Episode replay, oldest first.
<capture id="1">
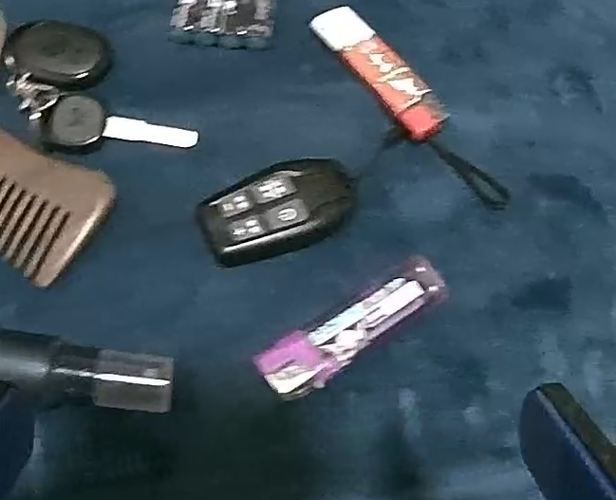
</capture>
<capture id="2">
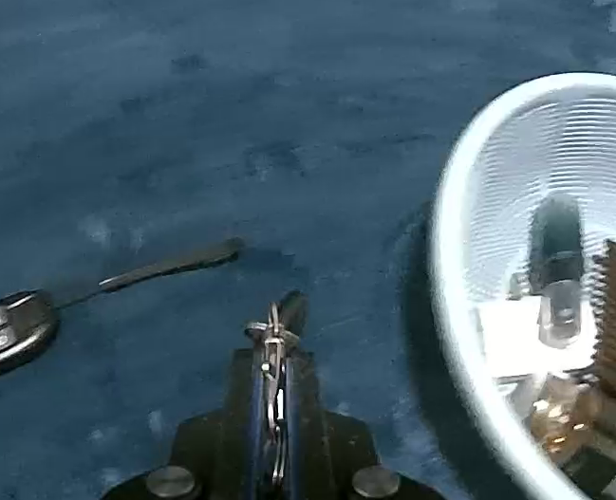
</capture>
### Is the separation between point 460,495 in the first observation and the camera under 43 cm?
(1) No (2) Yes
2

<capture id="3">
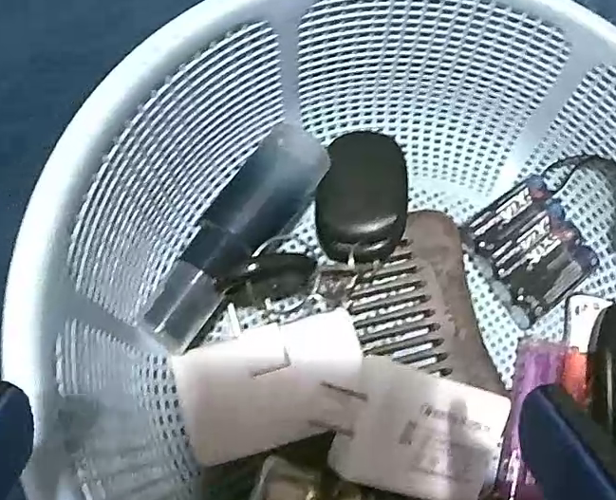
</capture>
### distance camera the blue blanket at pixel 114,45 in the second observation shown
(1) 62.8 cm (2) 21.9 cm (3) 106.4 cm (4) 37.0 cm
4

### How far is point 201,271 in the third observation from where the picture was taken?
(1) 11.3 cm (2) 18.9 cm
2

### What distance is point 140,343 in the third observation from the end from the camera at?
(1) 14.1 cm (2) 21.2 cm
2

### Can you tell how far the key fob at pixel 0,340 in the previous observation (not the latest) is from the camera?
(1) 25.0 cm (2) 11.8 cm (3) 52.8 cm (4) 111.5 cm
1

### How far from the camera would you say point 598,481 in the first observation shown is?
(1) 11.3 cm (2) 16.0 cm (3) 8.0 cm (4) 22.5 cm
3

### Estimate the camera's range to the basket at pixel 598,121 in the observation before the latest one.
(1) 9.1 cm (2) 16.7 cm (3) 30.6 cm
3

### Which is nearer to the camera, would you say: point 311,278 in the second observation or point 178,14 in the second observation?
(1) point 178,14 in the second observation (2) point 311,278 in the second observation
2

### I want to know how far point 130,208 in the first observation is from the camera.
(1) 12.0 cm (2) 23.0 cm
2

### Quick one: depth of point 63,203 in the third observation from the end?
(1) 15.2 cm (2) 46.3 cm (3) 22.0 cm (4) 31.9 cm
3

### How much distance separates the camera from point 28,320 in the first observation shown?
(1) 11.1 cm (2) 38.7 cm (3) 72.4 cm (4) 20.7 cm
4

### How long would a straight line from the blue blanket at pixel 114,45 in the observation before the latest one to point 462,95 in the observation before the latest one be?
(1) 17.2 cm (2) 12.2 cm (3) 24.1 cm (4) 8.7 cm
3

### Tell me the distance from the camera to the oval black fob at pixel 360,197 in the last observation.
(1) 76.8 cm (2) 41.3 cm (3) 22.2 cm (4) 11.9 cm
3

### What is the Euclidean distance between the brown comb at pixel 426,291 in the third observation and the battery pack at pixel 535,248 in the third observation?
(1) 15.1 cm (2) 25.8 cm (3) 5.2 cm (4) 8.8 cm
3

